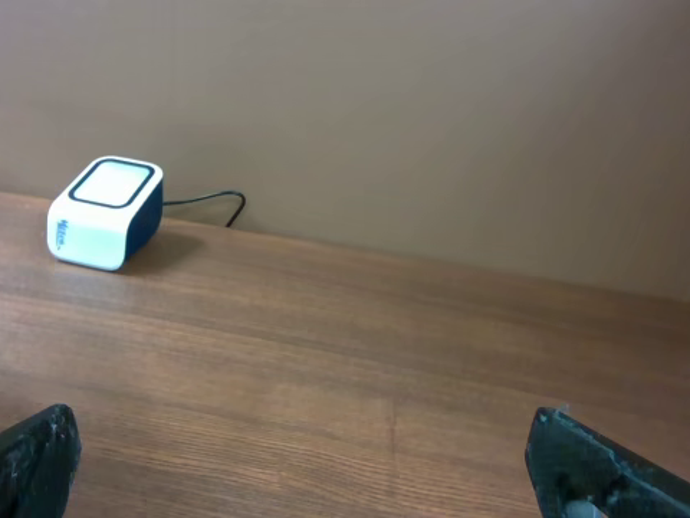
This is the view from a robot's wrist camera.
Q: The scanner located at column 108, row 215 — how far ahead of the fingertips along the approach axis?
A: 0.377 meters.
Q: How far left/right must the TCP travel to sit in line with the scanner located at column 108, row 215?
A: Left by 0.202 meters.
